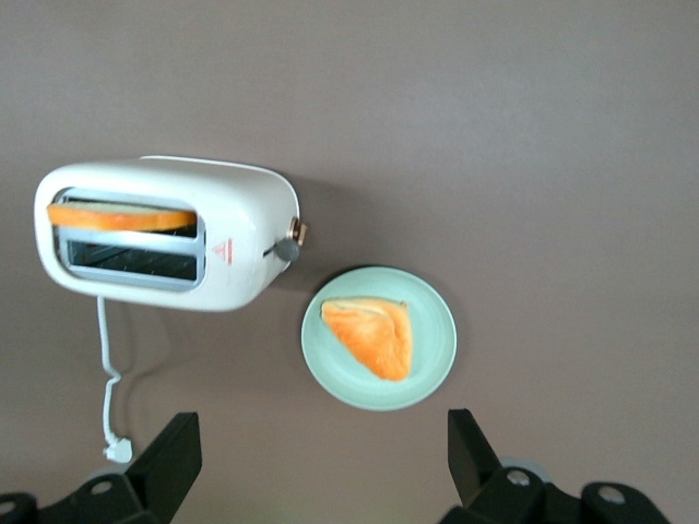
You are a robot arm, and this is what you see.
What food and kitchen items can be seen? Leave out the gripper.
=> toaster, slice of bread, plate, triangular piece of bread
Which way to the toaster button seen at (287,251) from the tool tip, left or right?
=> Left
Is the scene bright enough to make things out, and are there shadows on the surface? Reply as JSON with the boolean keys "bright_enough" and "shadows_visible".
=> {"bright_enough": true, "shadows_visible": true}
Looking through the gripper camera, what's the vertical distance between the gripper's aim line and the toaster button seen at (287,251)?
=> Up 1.2 inches
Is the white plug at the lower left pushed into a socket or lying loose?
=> The plug is lying loose and isn't in a socket.
